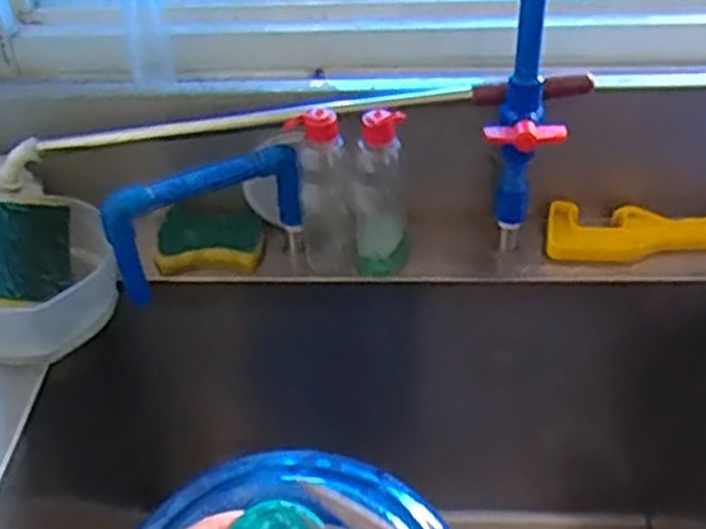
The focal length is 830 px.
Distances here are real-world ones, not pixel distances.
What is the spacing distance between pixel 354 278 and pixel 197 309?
0.456 m

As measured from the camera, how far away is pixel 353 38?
2.619ft

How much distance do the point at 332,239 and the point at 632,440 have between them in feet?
1.784

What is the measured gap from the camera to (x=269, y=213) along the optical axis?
0.809 meters

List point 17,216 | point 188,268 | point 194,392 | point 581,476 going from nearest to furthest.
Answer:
1. point 17,216
2. point 188,268
3. point 581,476
4. point 194,392

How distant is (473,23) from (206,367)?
655 mm

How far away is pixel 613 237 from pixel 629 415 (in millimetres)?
354

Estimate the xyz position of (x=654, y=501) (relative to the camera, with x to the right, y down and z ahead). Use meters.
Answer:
(0.380, 0.299, 1.045)

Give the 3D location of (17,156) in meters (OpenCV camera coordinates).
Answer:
(-0.304, -0.097, 0.744)

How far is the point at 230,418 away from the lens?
121.7 cm

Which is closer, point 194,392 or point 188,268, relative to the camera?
point 188,268

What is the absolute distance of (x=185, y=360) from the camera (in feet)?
3.928

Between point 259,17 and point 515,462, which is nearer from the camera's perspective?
point 259,17

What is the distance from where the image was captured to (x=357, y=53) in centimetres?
80.5

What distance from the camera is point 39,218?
0.721 metres

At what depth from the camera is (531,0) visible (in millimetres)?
637

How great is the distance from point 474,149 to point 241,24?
0.254 metres

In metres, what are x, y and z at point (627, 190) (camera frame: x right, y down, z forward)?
(0.276, -0.074, 0.837)

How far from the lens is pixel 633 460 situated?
1060 mm

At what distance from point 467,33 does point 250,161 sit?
0.787 ft

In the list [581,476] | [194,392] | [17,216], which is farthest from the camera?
[194,392]

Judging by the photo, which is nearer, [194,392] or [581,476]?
[581,476]

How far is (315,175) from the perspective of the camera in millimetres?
718
